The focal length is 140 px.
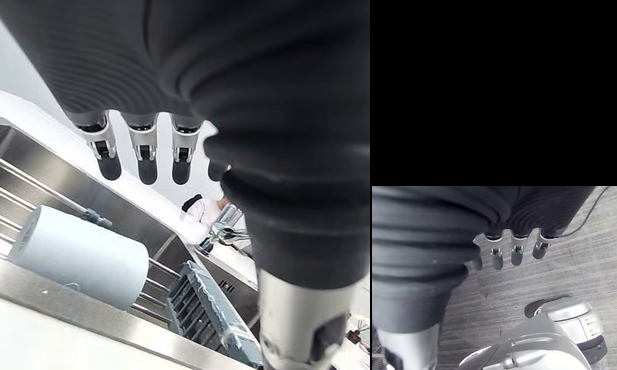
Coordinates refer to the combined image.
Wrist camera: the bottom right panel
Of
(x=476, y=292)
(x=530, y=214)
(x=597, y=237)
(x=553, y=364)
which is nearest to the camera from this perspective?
(x=530, y=214)

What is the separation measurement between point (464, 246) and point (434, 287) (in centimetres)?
2.4

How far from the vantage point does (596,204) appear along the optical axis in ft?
1.78

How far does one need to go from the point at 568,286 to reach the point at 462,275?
0.57 meters

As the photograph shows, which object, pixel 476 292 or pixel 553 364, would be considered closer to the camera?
pixel 553 364

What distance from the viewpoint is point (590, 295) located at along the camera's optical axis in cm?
53.4

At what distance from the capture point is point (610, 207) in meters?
0.53

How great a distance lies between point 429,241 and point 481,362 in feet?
0.44

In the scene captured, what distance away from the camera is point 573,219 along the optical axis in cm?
56.5

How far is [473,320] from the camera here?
691 mm

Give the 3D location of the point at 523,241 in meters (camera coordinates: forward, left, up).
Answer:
(0.178, -0.037, 0.046)

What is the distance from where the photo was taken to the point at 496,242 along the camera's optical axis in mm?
174

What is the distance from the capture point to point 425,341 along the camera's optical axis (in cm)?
7.4

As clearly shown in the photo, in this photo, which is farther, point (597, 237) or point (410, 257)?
point (597, 237)

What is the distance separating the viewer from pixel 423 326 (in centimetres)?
6.4

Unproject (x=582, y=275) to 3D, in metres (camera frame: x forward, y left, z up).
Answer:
(0.544, -0.337, 0.009)

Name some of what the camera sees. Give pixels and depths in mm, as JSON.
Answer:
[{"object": "grey ribbed floor", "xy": [605, 249], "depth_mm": 526}]

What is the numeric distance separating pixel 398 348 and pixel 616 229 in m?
0.70
